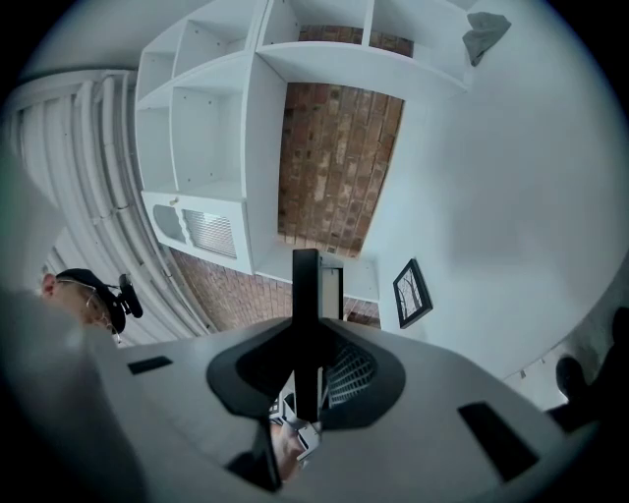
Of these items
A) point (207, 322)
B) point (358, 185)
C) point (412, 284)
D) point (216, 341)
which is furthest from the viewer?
point (207, 322)

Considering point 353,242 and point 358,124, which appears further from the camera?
point 353,242

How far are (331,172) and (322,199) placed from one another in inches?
5.12

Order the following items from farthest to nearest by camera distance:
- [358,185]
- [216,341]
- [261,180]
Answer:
[358,185] > [261,180] > [216,341]

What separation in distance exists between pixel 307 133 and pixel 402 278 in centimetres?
63.6

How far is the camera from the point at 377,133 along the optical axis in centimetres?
46.6

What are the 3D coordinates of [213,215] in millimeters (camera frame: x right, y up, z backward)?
(-338, 110, -442)

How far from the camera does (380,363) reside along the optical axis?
0.047m

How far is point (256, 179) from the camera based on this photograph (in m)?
0.419

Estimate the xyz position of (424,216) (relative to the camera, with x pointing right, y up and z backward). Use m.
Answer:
(0.302, 0.086, -0.348)

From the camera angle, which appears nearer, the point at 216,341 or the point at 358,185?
the point at 216,341

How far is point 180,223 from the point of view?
1.597ft

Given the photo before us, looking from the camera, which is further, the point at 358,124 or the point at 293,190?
the point at 293,190

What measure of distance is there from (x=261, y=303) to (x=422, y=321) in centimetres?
128.5

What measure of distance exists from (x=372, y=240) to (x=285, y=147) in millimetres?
559

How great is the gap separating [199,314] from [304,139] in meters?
2.587

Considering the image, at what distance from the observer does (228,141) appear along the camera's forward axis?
51.2 cm

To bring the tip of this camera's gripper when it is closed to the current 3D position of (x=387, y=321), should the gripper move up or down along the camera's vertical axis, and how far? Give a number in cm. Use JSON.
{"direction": "down", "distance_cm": 18.2}

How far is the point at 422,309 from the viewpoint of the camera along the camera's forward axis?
0.268 m

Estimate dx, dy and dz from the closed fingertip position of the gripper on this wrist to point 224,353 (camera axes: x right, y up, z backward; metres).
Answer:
(-0.031, 0.008, 0.056)

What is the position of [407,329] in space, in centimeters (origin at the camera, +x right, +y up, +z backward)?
(23.3, -20.3, -30.7)

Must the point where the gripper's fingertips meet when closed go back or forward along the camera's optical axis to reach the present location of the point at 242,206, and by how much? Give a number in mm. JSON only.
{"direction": "forward", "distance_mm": 291}

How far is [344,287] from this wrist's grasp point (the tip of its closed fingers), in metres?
0.484

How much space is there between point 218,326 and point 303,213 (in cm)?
261.6

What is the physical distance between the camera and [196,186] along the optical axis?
0.487 meters

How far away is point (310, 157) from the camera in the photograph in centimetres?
57.1

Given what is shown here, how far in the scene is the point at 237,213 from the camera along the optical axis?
0.408 meters
